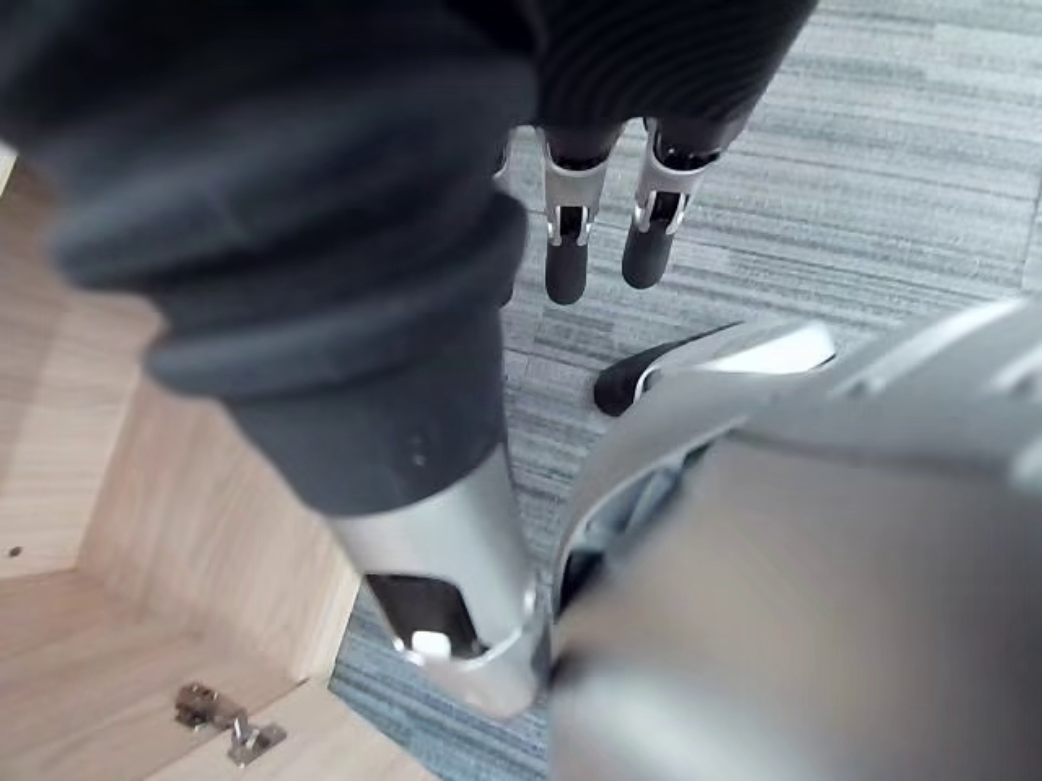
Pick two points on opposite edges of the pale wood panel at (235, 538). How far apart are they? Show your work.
Physical size ≈ 35.9 cm
Opposite edges: (105, 470), (352, 600)
Size in the image = √((352 − 105)² + (600 − 470)²) = 279 px
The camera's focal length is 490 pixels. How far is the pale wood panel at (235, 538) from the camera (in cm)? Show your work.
Depth = focal length × physical size ÷ size in the image = 490 × 35.9 ÷ 279 = 63.1 cm
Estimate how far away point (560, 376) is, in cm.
60.0
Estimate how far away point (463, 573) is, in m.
0.064
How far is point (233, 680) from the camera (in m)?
0.511
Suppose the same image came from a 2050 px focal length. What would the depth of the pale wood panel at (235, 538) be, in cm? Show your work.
Depth = focal length × physical size ÷ size in the image = 2050 × 35.9 ÷ 279 = 263.8 cm
